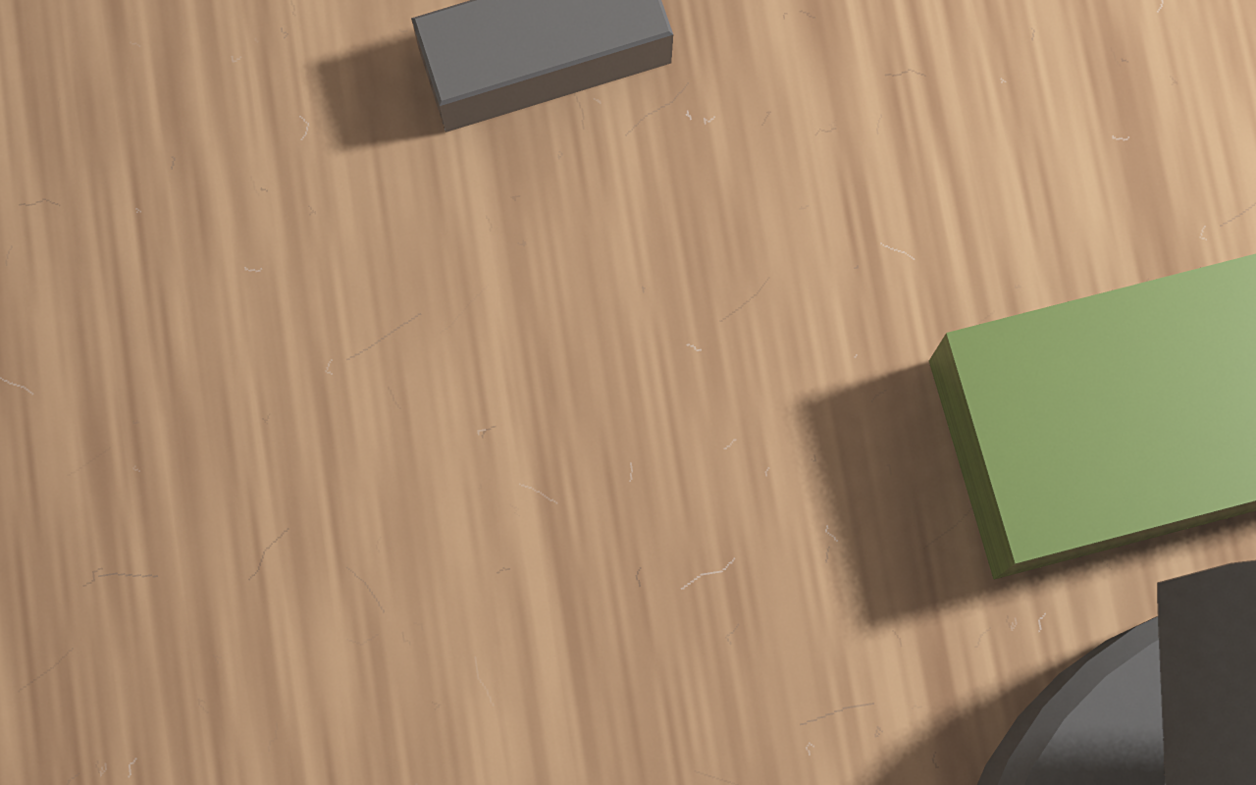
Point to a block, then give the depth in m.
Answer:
(534, 51), 0.464 m

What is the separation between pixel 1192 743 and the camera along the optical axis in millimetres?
323

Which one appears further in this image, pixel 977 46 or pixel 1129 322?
pixel 977 46

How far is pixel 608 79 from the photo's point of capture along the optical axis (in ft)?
1.57

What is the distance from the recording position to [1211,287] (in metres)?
0.45

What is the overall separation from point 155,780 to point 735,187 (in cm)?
17.2

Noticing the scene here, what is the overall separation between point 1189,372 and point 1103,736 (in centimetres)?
7.6

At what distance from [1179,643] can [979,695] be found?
0.13 metres

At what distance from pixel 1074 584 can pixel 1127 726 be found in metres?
0.05

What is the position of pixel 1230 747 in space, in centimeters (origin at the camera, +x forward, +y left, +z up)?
(31.1, -8.4, -4.9)

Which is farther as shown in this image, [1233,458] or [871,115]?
[871,115]

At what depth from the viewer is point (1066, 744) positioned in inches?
16.50

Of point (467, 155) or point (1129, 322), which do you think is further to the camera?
point (467, 155)

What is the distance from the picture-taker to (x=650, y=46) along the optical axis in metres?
0.47

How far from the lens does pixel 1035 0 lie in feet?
1.60

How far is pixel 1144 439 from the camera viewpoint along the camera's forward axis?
0.44 m

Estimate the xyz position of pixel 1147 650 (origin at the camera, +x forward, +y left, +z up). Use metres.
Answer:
(0.423, -0.098, -0.049)

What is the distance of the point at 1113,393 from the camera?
442 mm
